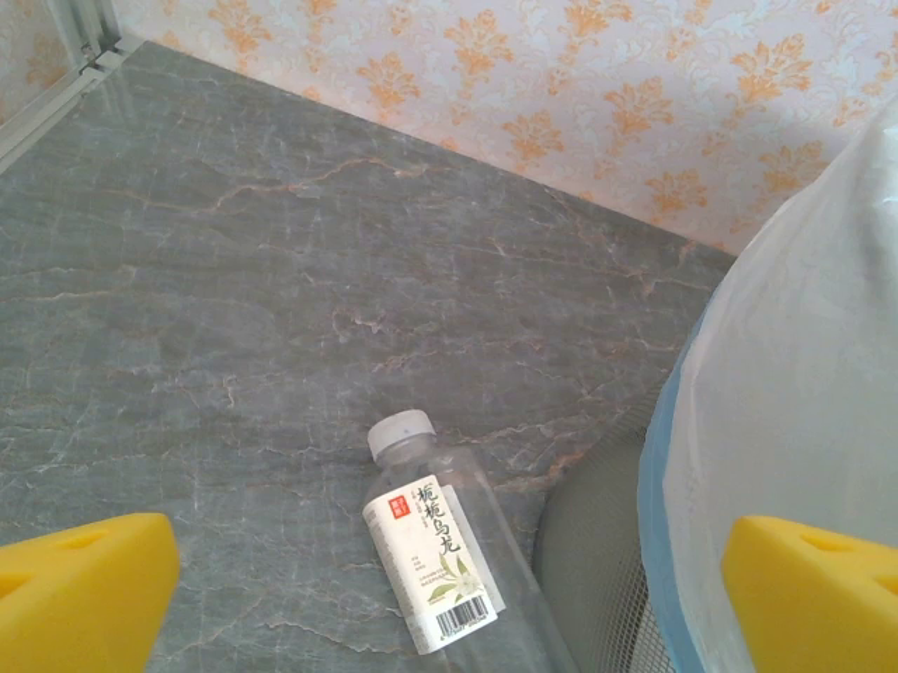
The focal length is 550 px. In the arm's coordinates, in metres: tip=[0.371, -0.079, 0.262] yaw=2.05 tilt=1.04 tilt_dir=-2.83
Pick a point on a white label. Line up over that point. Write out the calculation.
White label: pixel (428, 554)
Spot straight below the gripper: (329, 639)
Offset right in the picture ≈ 0.044 m
Offset up in the picture ≈ 0.038 m
Picture right, in the arm's axes = (cos(yaw), sin(yaw)) = (cos(2.05), sin(2.05)) = (-0.461, 0.887)
Picture up, in the arm's axes = (-sin(yaw), cos(yaw)) = (-0.887, -0.461)
Move = offset right × picture right + offset up × picture up = 0.044 × (-0.461, 0.887) + 0.038 × (-0.887, -0.461) = (-0.054, 0.022) m
Goal = tip + move = (0.371, -0.079) + (-0.054, 0.022) = (0.317, -0.057) m
Length of the move = √((-0.054)² + 0.022²) = 0.058 m
Lined up before the move (within 0.02 m)? 0.058 ≥ 0.02, so no
